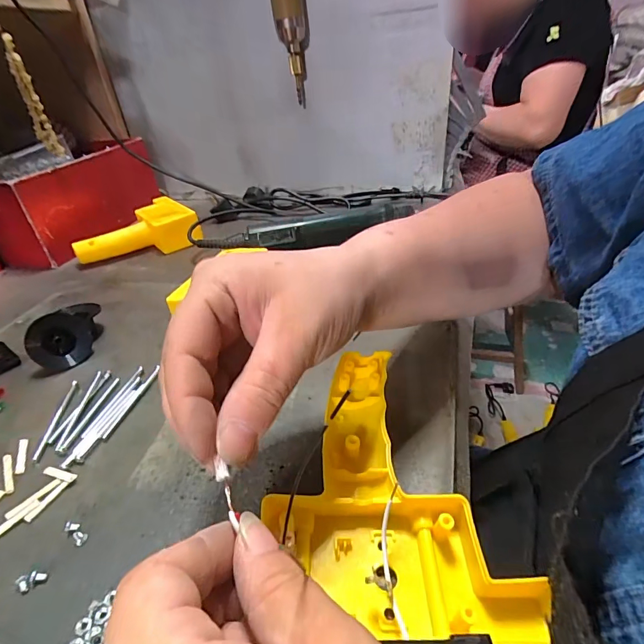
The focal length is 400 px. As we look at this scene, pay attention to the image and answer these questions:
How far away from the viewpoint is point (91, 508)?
23.5 cm

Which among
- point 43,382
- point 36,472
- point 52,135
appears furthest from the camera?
point 52,135

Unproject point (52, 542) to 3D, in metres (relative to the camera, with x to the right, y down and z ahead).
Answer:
(-0.149, 0.122, 0.218)

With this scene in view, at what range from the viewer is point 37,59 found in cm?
58.3

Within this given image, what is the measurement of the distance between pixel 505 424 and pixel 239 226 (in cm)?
102.7

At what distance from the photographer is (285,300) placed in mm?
170

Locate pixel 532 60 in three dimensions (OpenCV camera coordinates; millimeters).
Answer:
(477, -593, 896)

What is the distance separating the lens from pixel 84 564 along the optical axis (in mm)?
207

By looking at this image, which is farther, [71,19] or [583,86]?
[583,86]

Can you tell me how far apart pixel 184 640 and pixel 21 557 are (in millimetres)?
188

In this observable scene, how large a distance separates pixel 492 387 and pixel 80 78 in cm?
136.5

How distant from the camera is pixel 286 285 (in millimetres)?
173

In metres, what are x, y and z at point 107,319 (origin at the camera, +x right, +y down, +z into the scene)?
(-0.226, -0.003, 0.416)

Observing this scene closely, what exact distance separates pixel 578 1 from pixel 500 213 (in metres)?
0.98

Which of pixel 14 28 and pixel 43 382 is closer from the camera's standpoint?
pixel 43 382

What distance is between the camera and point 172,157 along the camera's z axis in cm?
71.4

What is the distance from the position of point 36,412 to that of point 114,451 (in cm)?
8.8

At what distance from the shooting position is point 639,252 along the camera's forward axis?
17.9cm

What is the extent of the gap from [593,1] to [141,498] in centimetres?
127.7

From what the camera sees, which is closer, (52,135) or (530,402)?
(52,135)

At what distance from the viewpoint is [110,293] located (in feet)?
1.52

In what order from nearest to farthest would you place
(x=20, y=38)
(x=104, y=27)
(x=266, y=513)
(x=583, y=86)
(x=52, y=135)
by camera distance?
1. (x=266, y=513)
2. (x=52, y=135)
3. (x=20, y=38)
4. (x=104, y=27)
5. (x=583, y=86)

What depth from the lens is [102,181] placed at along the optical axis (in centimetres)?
59.7
